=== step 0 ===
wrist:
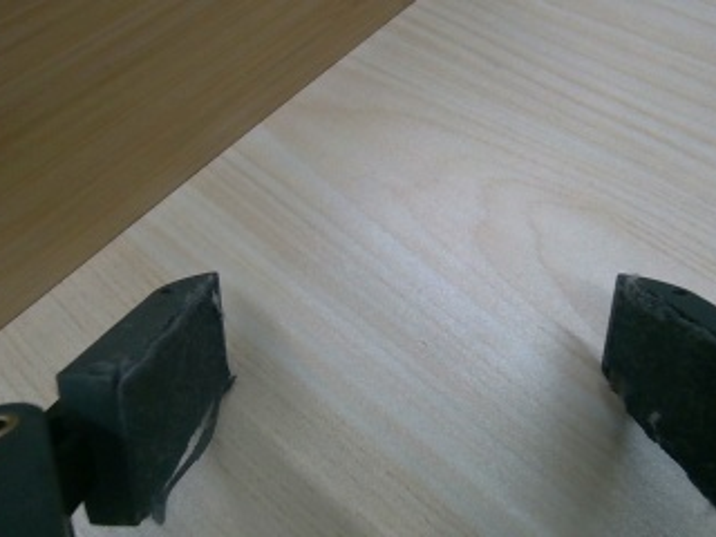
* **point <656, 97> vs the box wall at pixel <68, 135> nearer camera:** The box wall at pixel <68, 135>
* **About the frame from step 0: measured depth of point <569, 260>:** 4 in
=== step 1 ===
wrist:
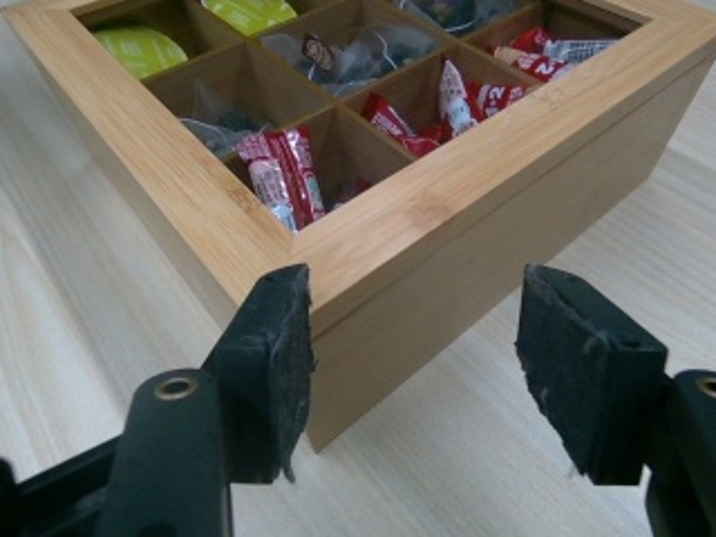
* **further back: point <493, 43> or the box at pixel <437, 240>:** Point <493, 43>
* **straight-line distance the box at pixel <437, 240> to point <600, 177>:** 4 in
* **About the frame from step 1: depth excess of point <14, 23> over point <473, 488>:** 2 in
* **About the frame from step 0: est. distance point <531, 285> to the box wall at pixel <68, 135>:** 4 in
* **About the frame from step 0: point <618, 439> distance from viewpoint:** 4 in
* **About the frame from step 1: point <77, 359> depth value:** 8 in
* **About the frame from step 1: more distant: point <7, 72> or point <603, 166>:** Point <7, 72>
